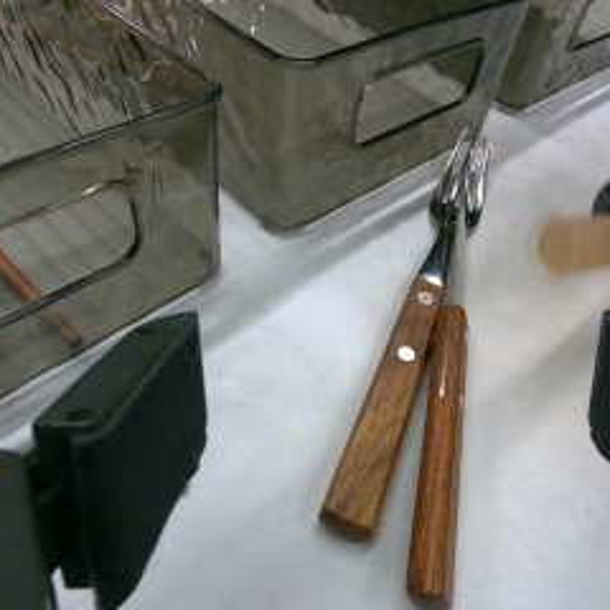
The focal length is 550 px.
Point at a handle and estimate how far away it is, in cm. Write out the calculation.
Position in the image: (349, 512)
Opposite edges: (364, 399), (407, 415)
Apparent size = √((407 − 364)² + (415 − 399)²) = 46 px
Real size ≈ 1.4 cm
Distance = focal length × real size ÷ apparent size = 550 × 1.4 ÷ 46 = 16.7 cm
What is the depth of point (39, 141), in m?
0.246
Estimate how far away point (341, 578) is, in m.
0.150
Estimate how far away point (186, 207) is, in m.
0.176
